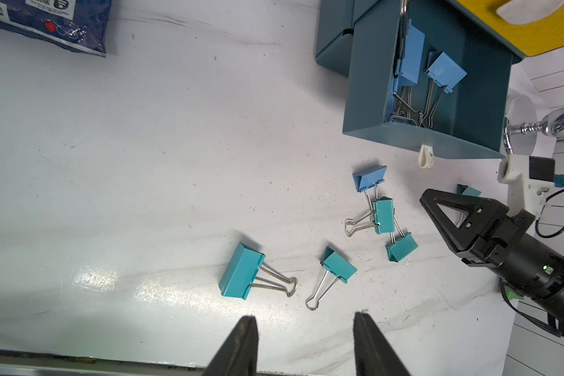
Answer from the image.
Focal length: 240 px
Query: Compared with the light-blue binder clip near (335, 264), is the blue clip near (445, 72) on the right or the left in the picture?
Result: Right.
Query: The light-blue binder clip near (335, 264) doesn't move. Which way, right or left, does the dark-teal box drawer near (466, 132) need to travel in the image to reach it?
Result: Left.
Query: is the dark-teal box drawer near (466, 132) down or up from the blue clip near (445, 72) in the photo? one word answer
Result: Down.
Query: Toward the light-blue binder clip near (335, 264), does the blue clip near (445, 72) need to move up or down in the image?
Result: Down.
